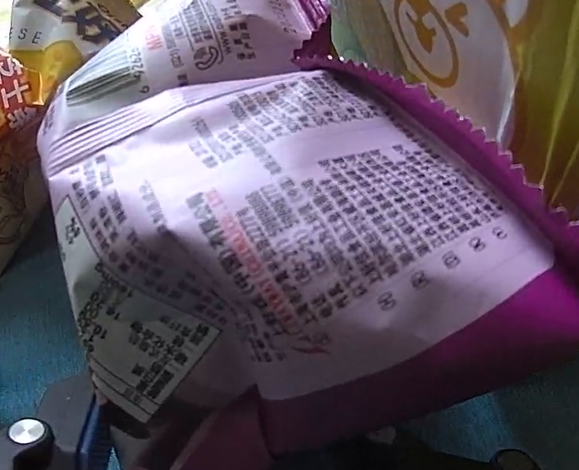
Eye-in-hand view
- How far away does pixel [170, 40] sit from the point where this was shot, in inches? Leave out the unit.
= 3.6
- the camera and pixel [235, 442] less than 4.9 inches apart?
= Yes.
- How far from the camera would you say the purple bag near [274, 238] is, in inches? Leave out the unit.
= 2.6
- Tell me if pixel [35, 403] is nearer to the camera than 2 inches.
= No.
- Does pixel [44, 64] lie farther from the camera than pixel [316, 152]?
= Yes.
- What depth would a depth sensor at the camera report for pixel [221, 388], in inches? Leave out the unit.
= 3.0
